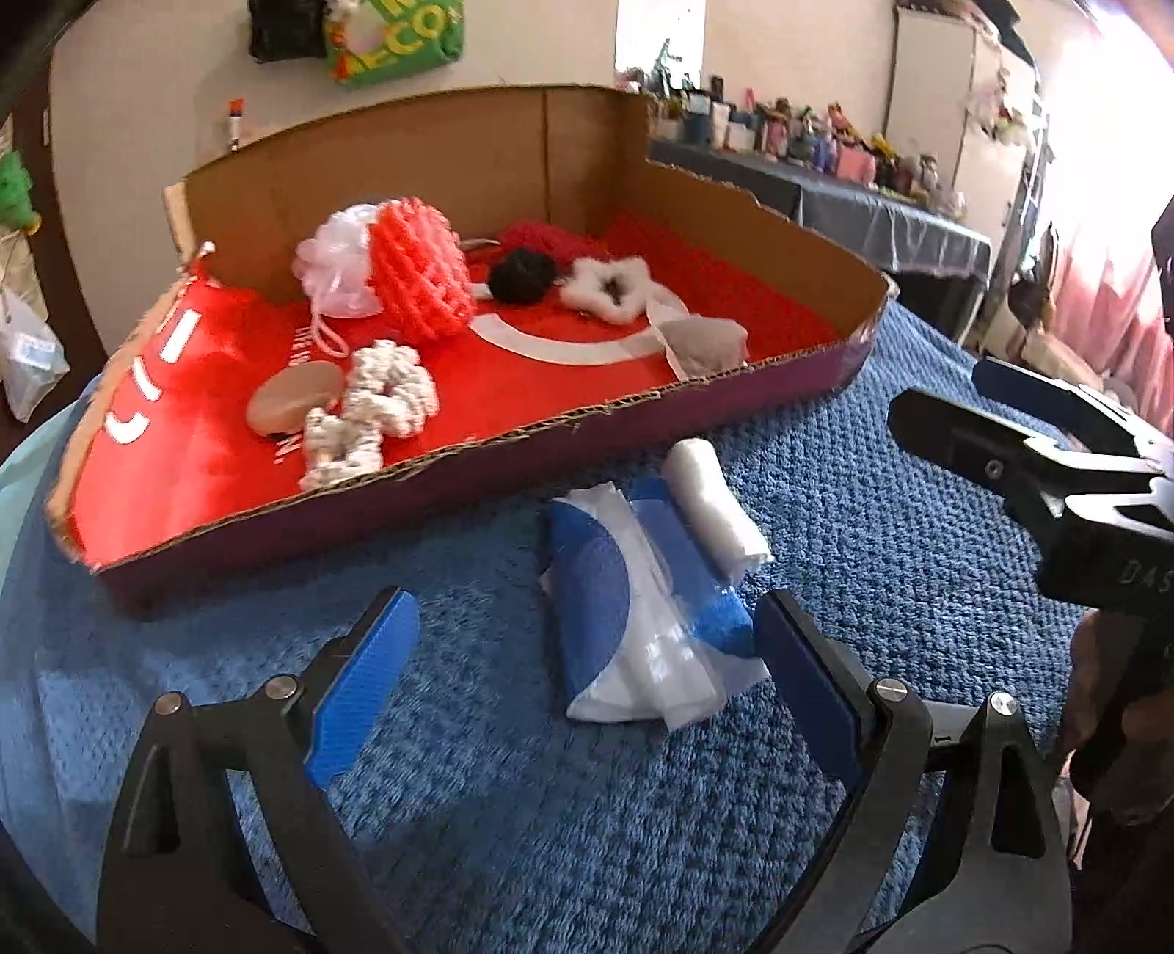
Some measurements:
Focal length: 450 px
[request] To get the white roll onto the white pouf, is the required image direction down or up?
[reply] Up
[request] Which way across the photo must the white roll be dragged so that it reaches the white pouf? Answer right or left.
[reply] Left
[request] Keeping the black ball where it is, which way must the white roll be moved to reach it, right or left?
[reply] Left
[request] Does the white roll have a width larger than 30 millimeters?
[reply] Nope
